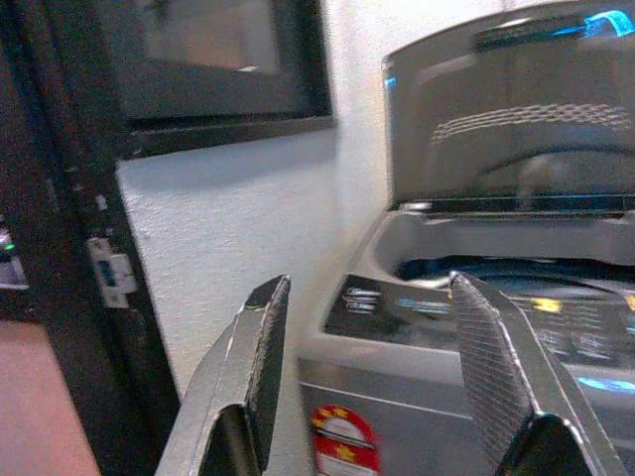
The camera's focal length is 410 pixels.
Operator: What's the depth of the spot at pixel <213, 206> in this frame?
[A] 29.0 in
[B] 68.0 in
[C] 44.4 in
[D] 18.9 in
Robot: D
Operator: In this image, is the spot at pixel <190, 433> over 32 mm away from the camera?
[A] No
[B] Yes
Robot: B
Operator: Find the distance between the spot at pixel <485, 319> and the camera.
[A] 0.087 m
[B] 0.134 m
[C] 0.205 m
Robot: A
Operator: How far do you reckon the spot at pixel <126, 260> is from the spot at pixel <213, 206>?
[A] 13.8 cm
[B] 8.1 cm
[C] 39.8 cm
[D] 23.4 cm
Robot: A
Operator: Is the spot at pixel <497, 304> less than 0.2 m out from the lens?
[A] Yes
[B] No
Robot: A
